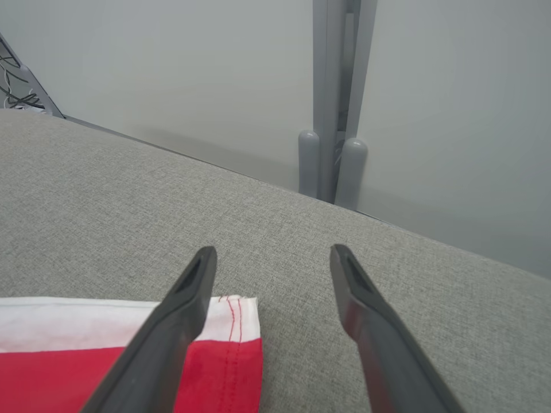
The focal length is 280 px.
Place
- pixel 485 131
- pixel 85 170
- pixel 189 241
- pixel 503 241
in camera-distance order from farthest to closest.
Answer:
pixel 503 241 → pixel 485 131 → pixel 85 170 → pixel 189 241

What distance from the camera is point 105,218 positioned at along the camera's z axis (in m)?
0.214

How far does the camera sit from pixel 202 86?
54.0 cm

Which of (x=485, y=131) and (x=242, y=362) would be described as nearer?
(x=242, y=362)

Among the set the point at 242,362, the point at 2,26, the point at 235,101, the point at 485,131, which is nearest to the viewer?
the point at 242,362

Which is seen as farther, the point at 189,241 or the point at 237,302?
the point at 189,241

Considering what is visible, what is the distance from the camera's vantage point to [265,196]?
230 mm

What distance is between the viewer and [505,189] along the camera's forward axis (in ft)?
1.246

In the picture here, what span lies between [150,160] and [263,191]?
12.1 centimetres

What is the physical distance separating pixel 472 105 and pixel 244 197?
0.980 feet

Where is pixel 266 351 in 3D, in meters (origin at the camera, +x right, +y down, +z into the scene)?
(-0.005, 0.074, 0.139)

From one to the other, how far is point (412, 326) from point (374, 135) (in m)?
0.347

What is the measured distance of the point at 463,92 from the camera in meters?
0.335

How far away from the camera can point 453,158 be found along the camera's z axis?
1.297 ft

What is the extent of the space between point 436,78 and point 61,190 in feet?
1.350

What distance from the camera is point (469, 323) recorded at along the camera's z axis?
0.148 meters

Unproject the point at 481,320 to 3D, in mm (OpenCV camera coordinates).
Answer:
(113, 62, 149)

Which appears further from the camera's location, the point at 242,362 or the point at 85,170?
the point at 85,170

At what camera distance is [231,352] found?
0.127 m

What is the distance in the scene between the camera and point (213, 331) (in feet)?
0.440

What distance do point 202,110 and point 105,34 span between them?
0.245 meters

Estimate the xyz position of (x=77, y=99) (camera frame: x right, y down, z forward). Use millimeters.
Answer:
(-587, -317, 835)

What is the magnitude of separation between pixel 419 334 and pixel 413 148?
0.337m
